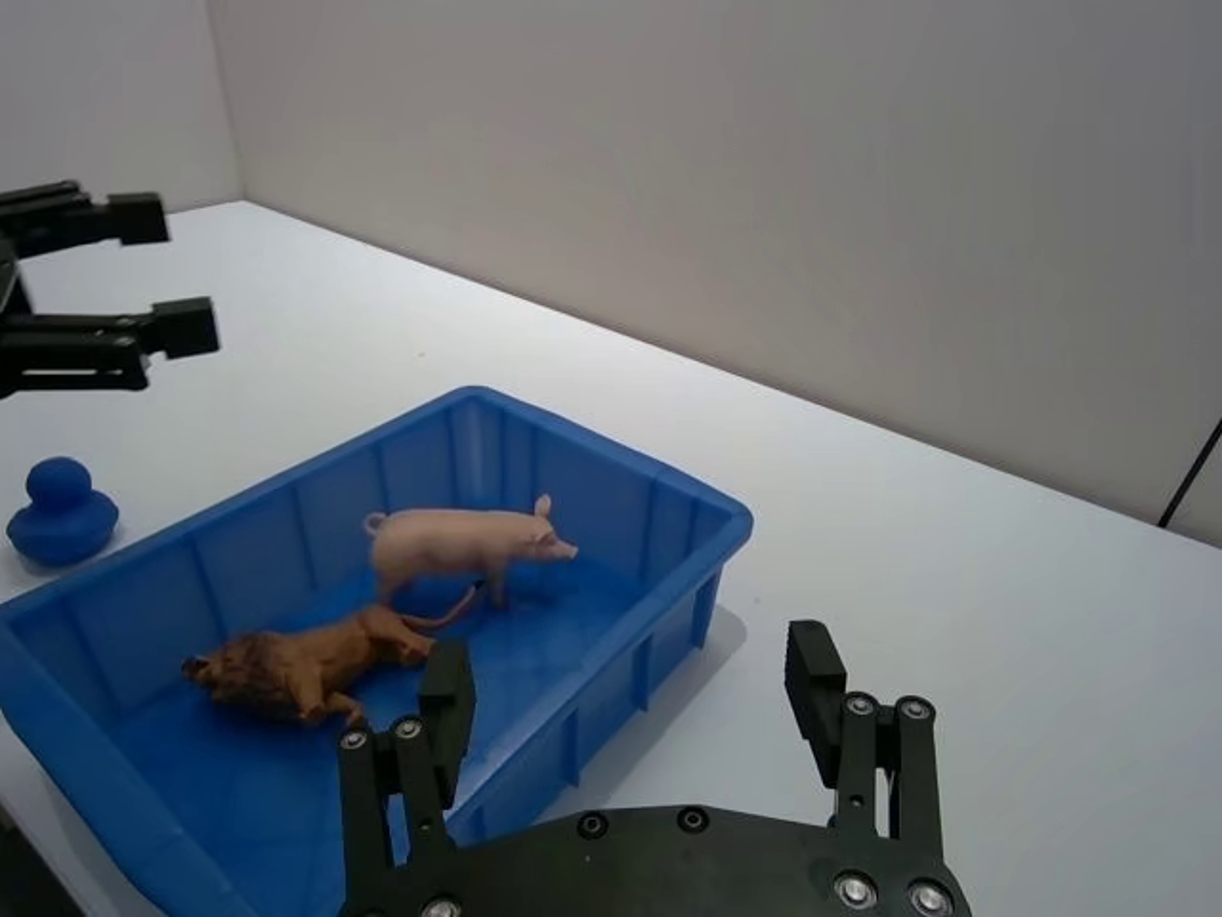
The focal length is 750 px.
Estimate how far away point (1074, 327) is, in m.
0.43
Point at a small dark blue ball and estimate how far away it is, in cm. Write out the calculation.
Pixel: (62, 512)
Endpoints: (44, 568), (86, 468)
Span in pixels = sqrt((86 - 44)**2 + (568 - 468)**2) = 108 px
Physical span ~ 5.2 cm
Distance = focal length * physical span / span in pixels = 750 * 5.2 / 108 = 36.1 cm
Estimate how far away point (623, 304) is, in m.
0.62
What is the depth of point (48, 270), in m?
0.68
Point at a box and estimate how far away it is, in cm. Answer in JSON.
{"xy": [631, 488], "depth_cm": 35.6}
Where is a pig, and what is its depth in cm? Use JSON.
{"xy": [468, 547], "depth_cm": 34.1}
